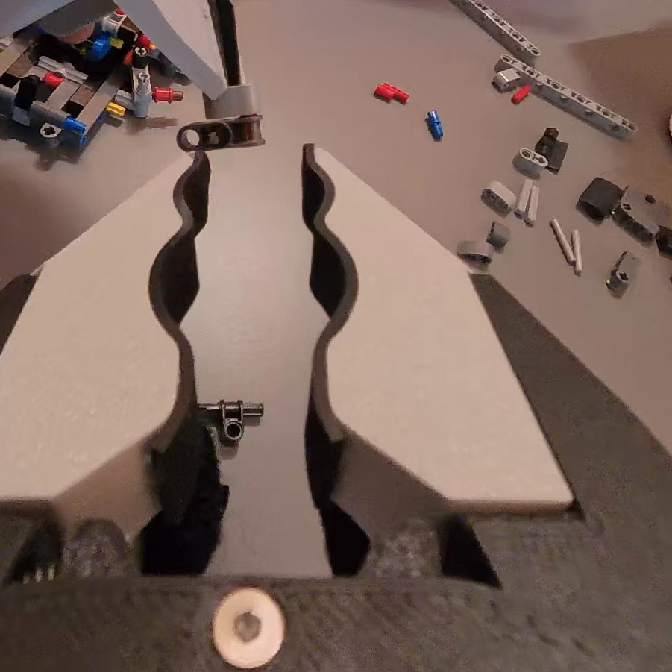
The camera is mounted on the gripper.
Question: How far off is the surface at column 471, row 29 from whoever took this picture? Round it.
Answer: about 0.36 metres

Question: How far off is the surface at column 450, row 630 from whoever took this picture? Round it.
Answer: about 0.06 metres

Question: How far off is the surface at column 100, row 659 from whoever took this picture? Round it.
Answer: about 0.05 metres

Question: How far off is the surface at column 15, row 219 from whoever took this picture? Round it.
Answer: about 0.23 metres

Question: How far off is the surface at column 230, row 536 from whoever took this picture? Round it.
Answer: about 0.21 metres

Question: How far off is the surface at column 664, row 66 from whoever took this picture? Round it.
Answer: about 0.40 metres

